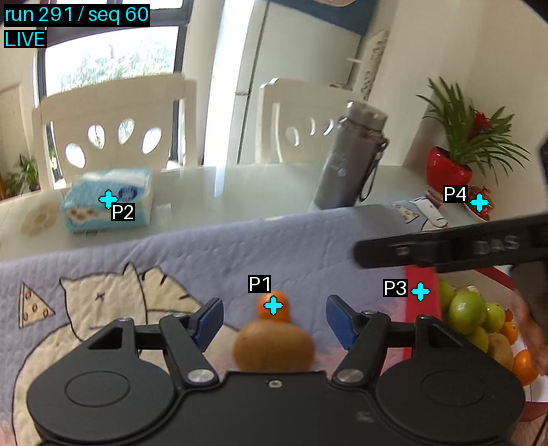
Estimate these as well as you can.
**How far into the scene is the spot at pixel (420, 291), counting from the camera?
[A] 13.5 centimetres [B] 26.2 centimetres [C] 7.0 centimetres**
[B] 26.2 centimetres

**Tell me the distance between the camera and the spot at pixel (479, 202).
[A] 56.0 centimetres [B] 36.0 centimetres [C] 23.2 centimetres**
[A] 56.0 centimetres

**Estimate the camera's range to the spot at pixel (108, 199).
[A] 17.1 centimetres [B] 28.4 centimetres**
[B] 28.4 centimetres

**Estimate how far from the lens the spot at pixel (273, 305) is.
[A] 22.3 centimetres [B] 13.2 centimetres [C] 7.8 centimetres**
[A] 22.3 centimetres

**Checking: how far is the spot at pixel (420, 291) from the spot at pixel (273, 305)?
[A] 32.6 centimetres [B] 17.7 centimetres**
[B] 17.7 centimetres

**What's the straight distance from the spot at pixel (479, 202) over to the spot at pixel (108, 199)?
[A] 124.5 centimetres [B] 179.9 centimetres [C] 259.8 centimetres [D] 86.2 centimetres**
[D] 86.2 centimetres

